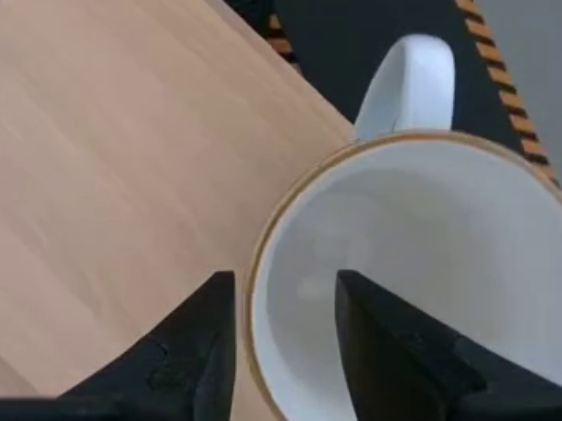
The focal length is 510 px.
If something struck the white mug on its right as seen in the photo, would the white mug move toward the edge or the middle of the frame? the middle
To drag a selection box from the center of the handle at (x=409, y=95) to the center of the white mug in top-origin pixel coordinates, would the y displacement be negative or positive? positive
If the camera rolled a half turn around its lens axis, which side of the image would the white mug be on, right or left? left
